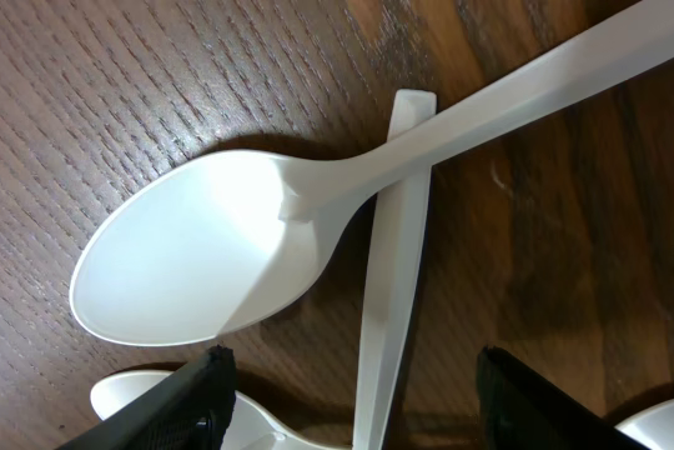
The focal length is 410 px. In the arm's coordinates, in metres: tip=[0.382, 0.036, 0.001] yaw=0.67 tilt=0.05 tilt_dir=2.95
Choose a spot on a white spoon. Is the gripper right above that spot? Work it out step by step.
White spoon: at (205, 255)
Spot straight below the gripper: (348, 333)
Gap right in the image: about -0.032 m
Gap up in the image: about 0.028 m
Image right, in the arm's axes = (cos(yaw), sin(yaw)) = (cos(0.67), sin(0.67)) = (0.784, 0.621)
Image up, in the arm's axes = (-sin(yaw), cos(yaw)) = (-0.621, 0.784)
Move = gap right * image right + gap up * image up = -0.032 * (0.784, 0.621) + 0.028 * (-0.621, 0.784) = (-0.042, 0.002) m
New position = tip + move = (0.382, 0.036) + (-0.042, 0.002) = (0.340, 0.038) m
Distance to move = sqrt((-0.042)^2 + 0.002^2) = 0.042 m
Lined up (within 0.02 m)? 0.042 >= 0.02, so no
